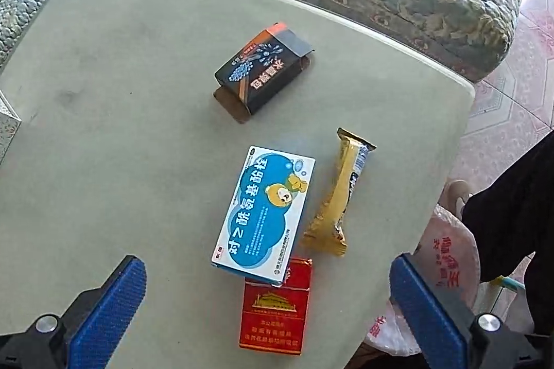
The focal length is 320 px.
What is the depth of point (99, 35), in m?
0.37
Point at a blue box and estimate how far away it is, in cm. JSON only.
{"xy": [265, 213], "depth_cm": 25.8}
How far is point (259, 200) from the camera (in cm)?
26.3
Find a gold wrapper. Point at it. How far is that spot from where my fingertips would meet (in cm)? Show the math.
Where the fingertips would meet: pixel (266, 251), depth: about 13.1 cm
Gold wrapper: pixel (337, 194), depth: about 25.9 cm
Ahead = object depth - fingertip depth = 25.9 - 13.1 = 12.8 cm
Right of the fingertips: about 5.9 cm
Down from the fingertips: about -1.4 cm
Total distance = sqrt(ahead^2 + right^2 + down^2) = sqrt(12.8^2 + 5.9^2 + (-1.4)^2) = 14.2 cm
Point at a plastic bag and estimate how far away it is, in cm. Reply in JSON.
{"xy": [446, 265], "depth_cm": 53.9}
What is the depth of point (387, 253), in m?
0.27
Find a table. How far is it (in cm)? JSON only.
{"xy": [90, 80], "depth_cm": 36.0}
